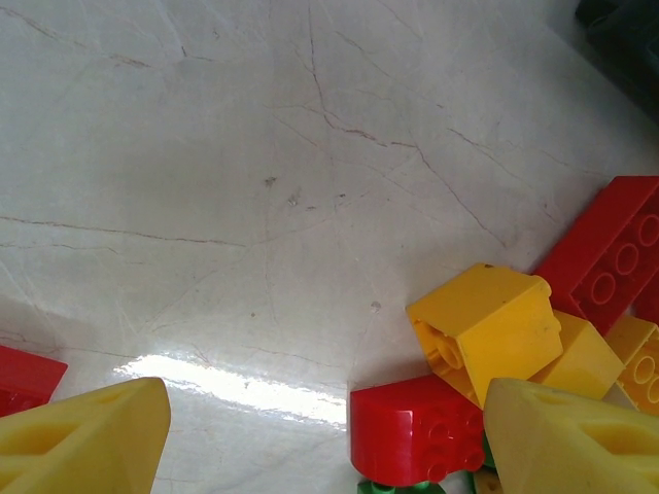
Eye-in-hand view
Q1. Once the photo is flipped left to right, which side of the frame holds the red lego at column 604, row 261, right or left?
A1. left

Q2. To bring the yellow lego at column 486, row 326 into the middle of the view after focusing on the red lego at column 604, row 261, should I tell the operator to pan left or right?
A2. left

